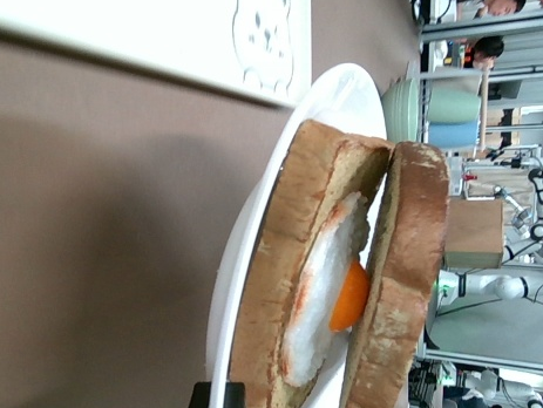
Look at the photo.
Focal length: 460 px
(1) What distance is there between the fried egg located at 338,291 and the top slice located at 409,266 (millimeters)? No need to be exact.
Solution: 37 millimetres
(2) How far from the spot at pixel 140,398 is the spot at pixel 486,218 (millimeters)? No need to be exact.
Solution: 2891 millimetres
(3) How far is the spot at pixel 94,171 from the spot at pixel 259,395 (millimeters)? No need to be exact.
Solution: 120 millimetres
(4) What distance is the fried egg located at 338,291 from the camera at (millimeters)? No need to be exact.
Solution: 198 millimetres
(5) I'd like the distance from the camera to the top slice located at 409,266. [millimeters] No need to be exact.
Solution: 172 millimetres
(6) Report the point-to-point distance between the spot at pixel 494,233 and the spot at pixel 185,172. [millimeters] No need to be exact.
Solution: 2836 millimetres
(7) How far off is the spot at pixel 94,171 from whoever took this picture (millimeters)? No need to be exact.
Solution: 201 millimetres
